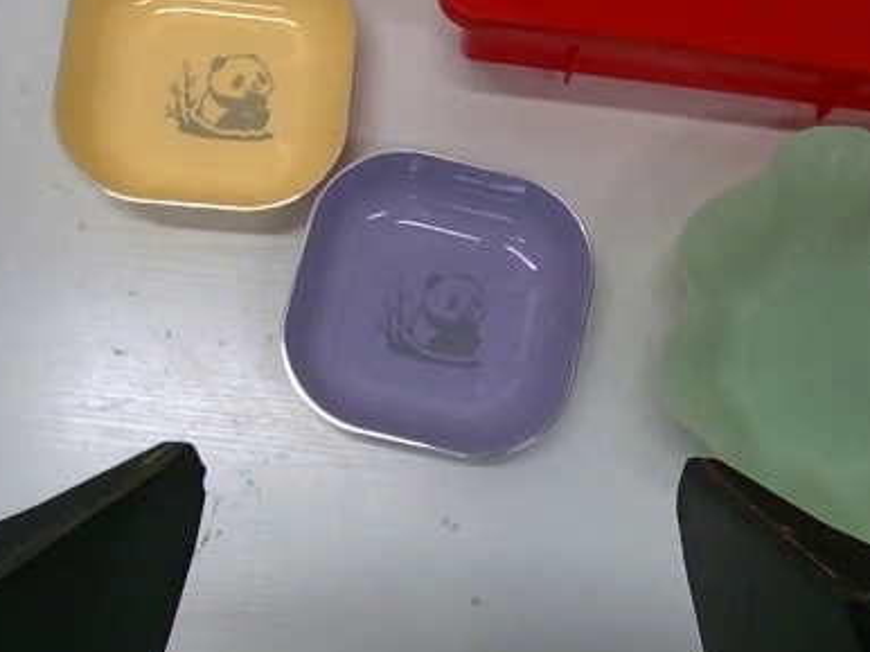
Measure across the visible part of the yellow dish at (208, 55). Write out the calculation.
Actual size: about 14.4 cm
Edges: (62, 58), (349, 85)
Apparent size = sqrt((349 - 62)^2 + (85 - 58)^2) = 288 px
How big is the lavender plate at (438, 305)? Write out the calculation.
Actual size: about 14.6 cm
Edges: (299, 271), (580, 336)
Apparent size = sqrt((580 - 299)^2 + (336 - 271)^2) = 288 px
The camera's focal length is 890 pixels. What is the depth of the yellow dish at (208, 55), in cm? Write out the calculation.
Depth = focal length * actual size / apparent size = 890 * 14.4 / 288 = 44.5 cm
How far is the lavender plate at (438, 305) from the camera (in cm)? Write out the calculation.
Depth = focal length * actual size / apparent size = 890 * 14.6 / 288 = 45.1 cm
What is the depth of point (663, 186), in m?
0.490
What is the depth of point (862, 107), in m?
0.495
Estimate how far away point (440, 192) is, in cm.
46.6
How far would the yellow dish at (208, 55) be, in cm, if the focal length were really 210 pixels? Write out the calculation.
Depth = focal length * actual size / apparent size = 210 * 14.4 / 288 = 10.5 cm
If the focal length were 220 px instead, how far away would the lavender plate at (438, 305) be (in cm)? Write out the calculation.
Depth = focal length * actual size / apparent size = 220 * 14.6 / 288 = 11.2 cm
